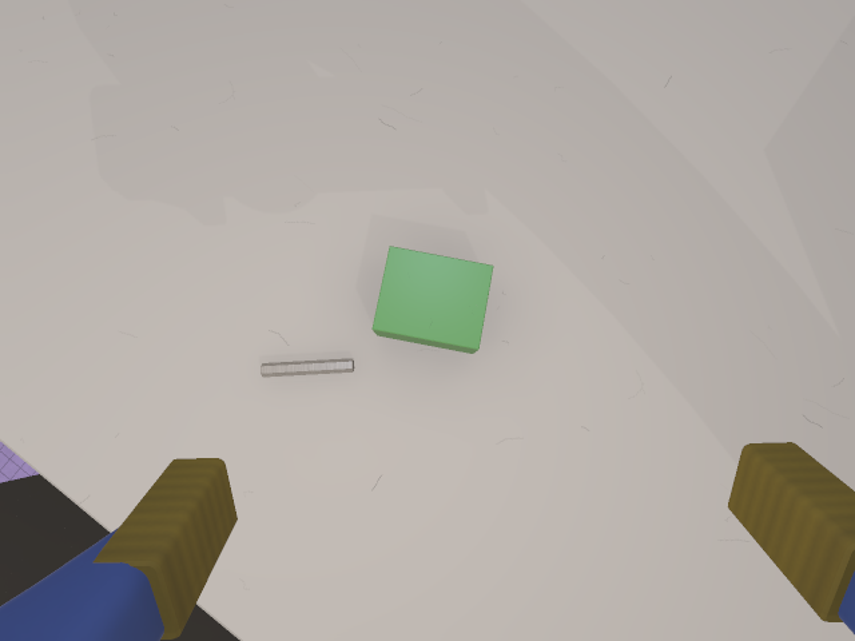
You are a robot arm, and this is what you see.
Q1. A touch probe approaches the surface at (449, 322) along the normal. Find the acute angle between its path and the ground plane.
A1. 90 degrees

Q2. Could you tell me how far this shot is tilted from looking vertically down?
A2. 8 degrees

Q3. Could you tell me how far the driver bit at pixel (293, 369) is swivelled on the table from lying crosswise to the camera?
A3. 3 degrees

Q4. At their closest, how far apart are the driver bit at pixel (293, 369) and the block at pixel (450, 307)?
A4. 0.015 meters

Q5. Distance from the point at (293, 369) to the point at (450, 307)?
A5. 0.075 meters

